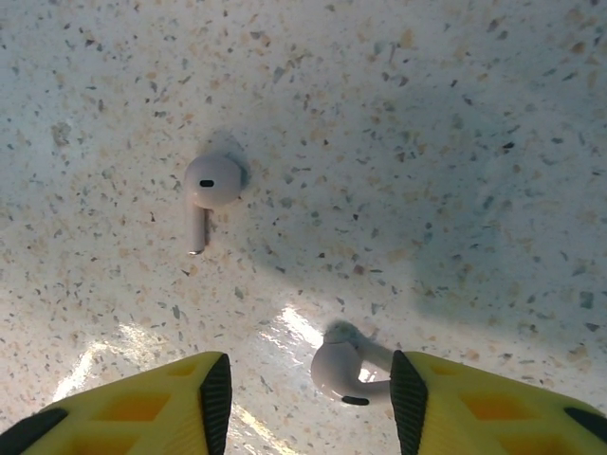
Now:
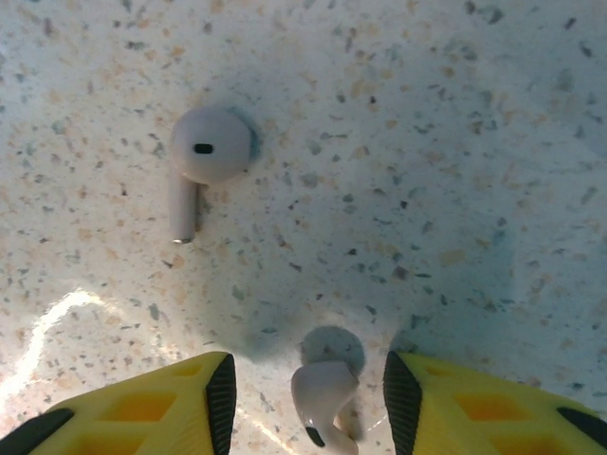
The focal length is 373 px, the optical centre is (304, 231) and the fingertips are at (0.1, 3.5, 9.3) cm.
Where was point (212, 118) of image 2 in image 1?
[214, 162]
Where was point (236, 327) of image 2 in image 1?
[239, 321]
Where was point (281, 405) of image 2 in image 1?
[277, 386]
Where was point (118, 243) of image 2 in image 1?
[148, 258]
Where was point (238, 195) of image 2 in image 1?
[235, 216]
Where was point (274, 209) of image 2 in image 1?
[262, 226]
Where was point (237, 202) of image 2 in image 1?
[235, 222]
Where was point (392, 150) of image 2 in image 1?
[343, 177]
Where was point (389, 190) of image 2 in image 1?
[344, 206]
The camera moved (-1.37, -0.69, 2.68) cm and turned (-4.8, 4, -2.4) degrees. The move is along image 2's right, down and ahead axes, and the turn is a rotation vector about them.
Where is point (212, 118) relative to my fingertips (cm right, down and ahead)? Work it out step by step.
Same point in image 1: (214, 162)
Lens distortion: small
Corrected for the turn = (214, 162) rotated by (4.8, -4, 2.4) degrees = (188, 123)
Shift in x = 188 - 212 = -24 px
Pixels from centre = 188 - 304 = -116 px
Depth = (focal length × move right - pixels from centre × move ahead) / shift = (373 × (-1.37) - (-116) × 2.68) / (-24) = (-511.01 - (-310.88)) / (-24) = -200.13 / (-24) = 8.3 cm
Right of the camera = (x - centre x) × depth / focal length = (212 - 304) × 8.3 / 373 = -2.0 cm
Down from the camera = (y - centre y) × depth / focal length = (118 - 231) × 8.3 / 373 = -2.5 cm
Offset = (right, down, depth) - fingertips = (-2.0, -2.5, 8.3) - (0.1, 3.5, 9.3) = (-2.1, -6.0, -1.0) cm
Between the fingers? no
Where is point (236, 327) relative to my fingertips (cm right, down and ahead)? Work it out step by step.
Same point in image 1: (239, 321)
Lens distortion: small
Corrected for the turn = (239, 321) rotated by (4.8, -4, 2.4) degrees = (210, 286)
Shift in y = 286 - 327 = -41 px
Pixels from centre = 286 - 231 = 55 px
Depth = (focal length × move down - pixels from centre × move ahead) / shift = (373 × (-0.69) - 55 × 2.68) / (-41) = (-257.37 - 147.4) / (-41) = -404.77 / (-41) = 9.9 cm
Right of the camera = (x - centre x) × depth / focal length = (236 - 304) × 9.9 / 373 = -1.8 cm
Down from the camera = (y - centre y) × depth / focal length = (327 - 231) × 9.9 / 373 = 2.5 cm
Offset = (right, down, depth) - fingertips = (-1.8, 2.5, 9.9) - (0.1, 3.5, 9.3) = (-1.9, -1.0, 0.6) cm
Between the fingers? maybe
